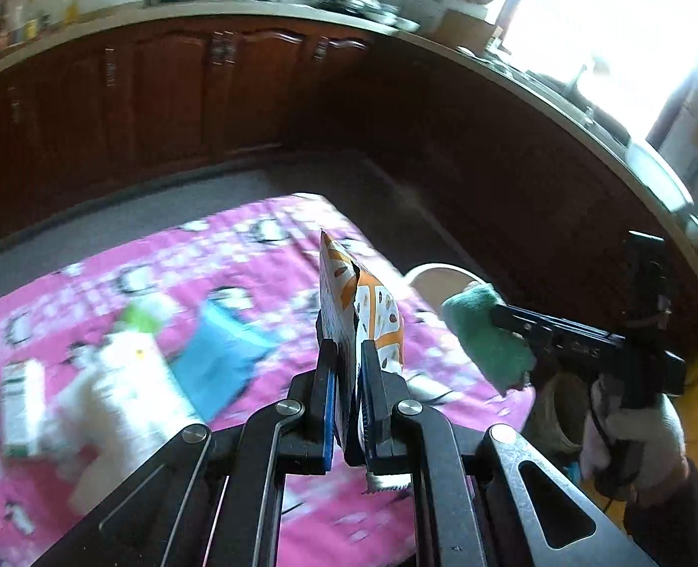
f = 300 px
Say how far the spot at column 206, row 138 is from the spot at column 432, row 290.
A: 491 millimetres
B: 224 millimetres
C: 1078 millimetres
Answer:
C
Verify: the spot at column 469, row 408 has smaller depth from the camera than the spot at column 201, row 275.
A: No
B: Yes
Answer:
B
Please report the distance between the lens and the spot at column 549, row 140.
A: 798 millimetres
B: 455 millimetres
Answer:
A
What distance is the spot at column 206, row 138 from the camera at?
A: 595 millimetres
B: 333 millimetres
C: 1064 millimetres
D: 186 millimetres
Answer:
C
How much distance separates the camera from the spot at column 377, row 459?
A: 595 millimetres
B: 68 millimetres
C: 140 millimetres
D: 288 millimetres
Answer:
B
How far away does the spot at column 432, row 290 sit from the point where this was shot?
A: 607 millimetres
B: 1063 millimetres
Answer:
A
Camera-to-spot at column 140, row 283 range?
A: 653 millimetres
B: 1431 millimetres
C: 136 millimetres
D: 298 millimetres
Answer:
D
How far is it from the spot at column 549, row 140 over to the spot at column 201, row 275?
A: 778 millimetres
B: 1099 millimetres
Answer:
B
